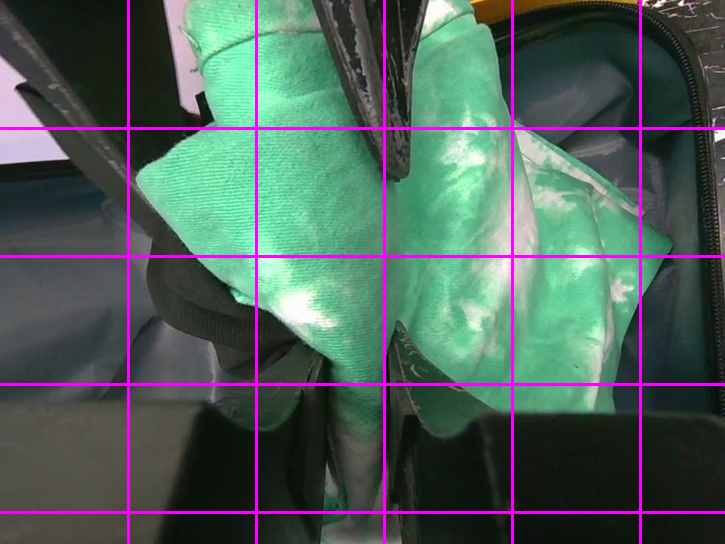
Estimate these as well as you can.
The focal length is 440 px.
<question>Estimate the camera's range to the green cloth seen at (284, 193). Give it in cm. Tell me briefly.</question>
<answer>Roughly 9.8 centimetres.</answer>
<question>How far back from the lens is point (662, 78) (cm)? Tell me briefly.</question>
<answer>Roughly 21.5 centimetres.</answer>
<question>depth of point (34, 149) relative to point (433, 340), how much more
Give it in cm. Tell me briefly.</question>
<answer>Roughly 28.9 centimetres.</answer>
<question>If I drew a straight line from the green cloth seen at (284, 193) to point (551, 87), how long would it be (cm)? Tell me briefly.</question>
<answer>Straight line: 24.2 centimetres.</answer>
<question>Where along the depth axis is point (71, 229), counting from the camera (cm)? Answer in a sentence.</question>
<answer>It's 44.9 centimetres away.</answer>
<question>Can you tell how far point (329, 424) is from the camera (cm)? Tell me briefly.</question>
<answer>Close to 11.5 centimetres.</answer>
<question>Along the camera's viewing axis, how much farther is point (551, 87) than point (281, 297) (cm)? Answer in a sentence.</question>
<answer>Point (551, 87) is farther by 17.1 centimetres.</answer>
